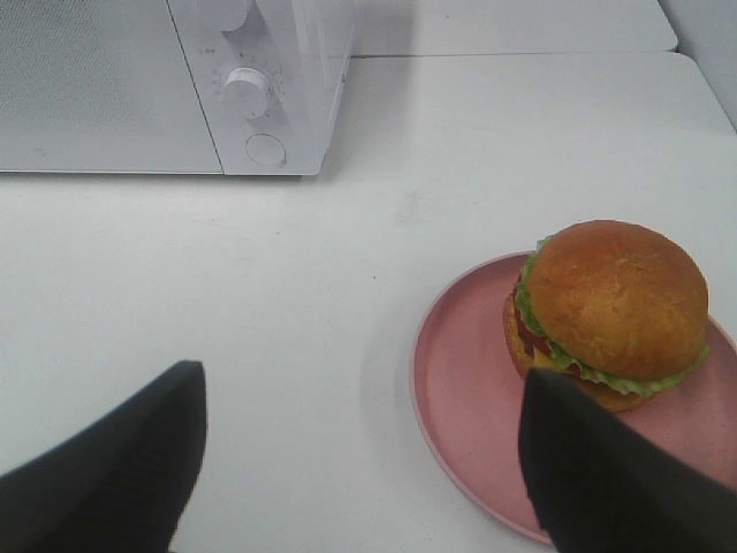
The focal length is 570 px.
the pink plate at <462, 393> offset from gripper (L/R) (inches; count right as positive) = 2.6
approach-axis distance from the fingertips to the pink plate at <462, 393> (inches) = 8.7
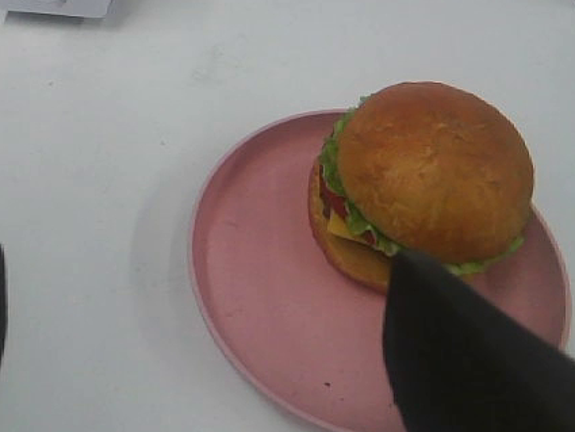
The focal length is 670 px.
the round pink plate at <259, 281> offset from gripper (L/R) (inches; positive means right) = 1.4
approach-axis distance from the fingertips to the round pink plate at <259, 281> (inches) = 8.9
